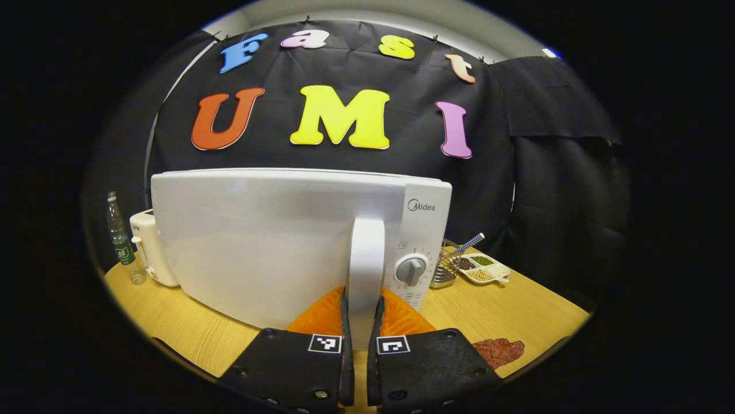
Operator: At what distance from the camera does the white vertical door handle at 366,270 appear, in cm? Roughly is fine. Answer in JSON.
Robot: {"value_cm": 10}
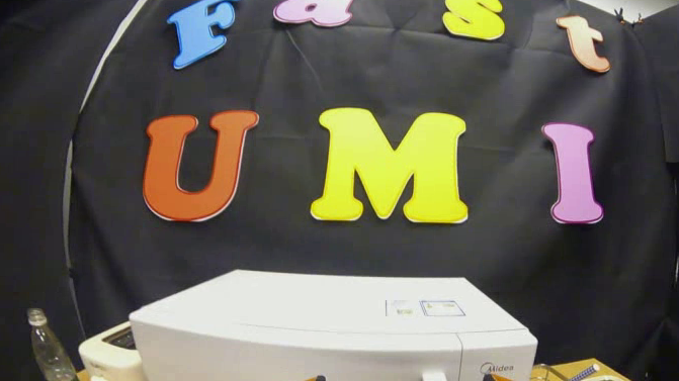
Operator: At what distance from the camera does the surface at 146,325 appear, in cm? Roughly is fine. Answer in JSON.
Robot: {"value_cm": 24}
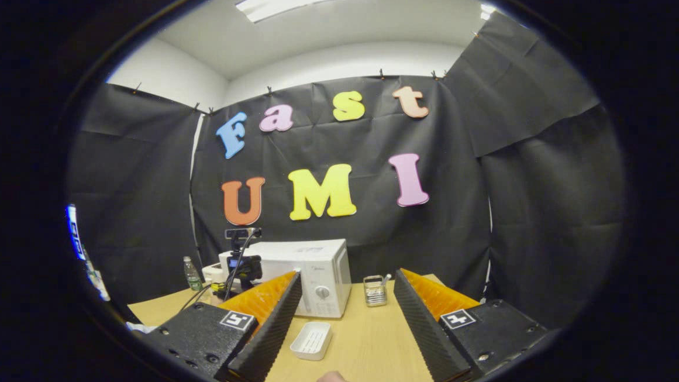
Operator: At what distance from the camera does the surface at 319,173 appear, in cm? Roughly is fine. Answer in JSON.
Robot: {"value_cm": 101}
